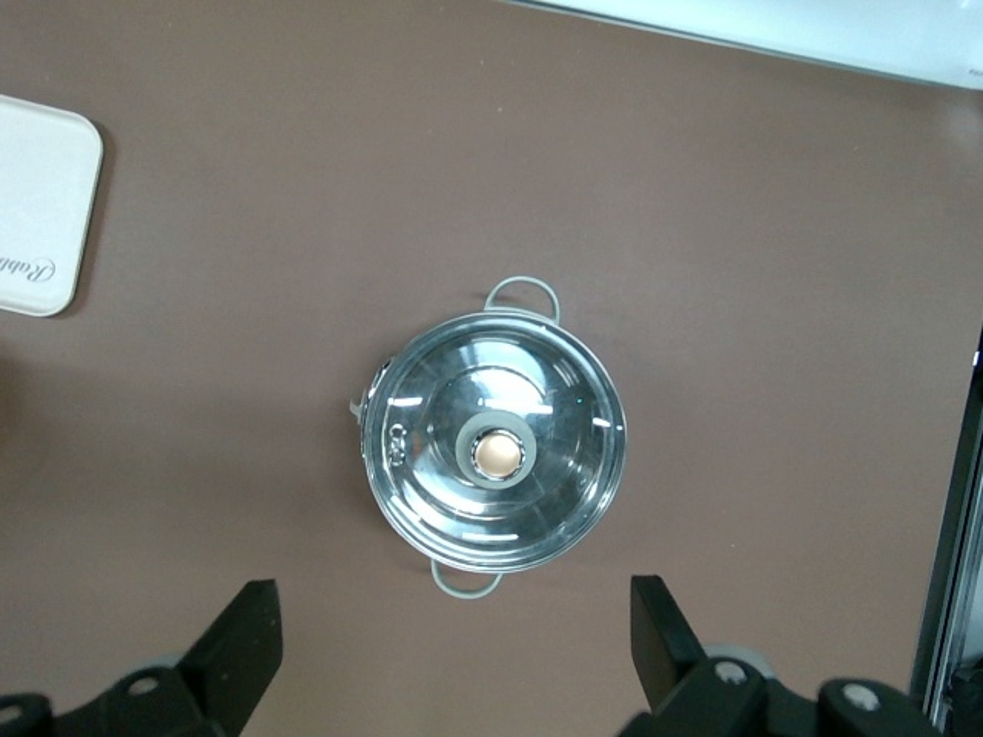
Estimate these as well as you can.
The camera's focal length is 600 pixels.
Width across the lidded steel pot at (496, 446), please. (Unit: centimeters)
Approximately 24.6 centimeters.
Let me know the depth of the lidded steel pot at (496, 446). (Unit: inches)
19.5 inches or so.
